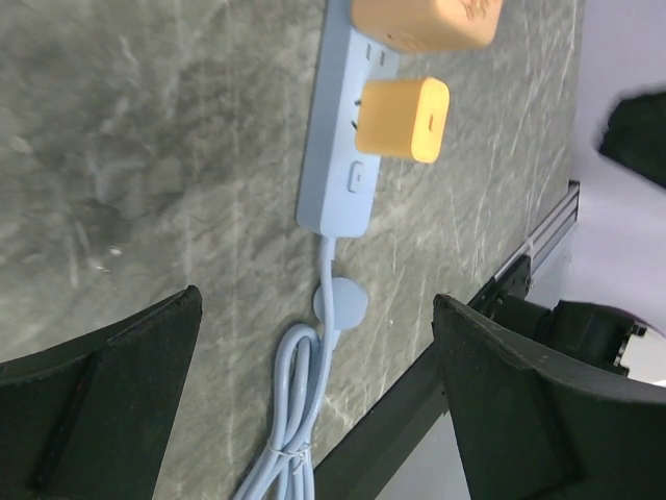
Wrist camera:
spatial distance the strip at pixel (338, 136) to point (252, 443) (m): 0.217
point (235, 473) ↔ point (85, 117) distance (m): 0.243
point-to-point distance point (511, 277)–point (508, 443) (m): 0.475
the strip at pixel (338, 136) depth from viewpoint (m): 0.234
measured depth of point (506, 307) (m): 0.488
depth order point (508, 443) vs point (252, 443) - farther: point (252, 443)
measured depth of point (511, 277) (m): 0.520
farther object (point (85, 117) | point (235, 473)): point (235, 473)
